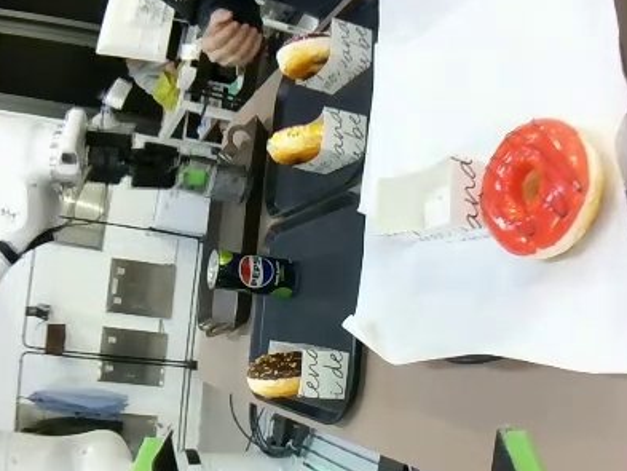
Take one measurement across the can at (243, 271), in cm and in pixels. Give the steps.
Actual span ≈ 12.2 cm
Edge pixels: (207, 267), (296, 279)
Span in pixels = √((296 - 207)² + (279 - 267)²) = 90 px
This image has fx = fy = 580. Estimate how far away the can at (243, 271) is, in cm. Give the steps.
Distance = focal length · actual span / span in pixels = 580 · 12.2 / 90 = 78.6 cm
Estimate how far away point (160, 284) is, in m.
3.611
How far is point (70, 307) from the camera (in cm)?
340.0
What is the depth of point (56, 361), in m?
3.343
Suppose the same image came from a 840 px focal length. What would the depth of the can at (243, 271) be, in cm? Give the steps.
Distance = focal length · actual span / span in pixels = 840 · 12.2 / 90 = 113.9 cm
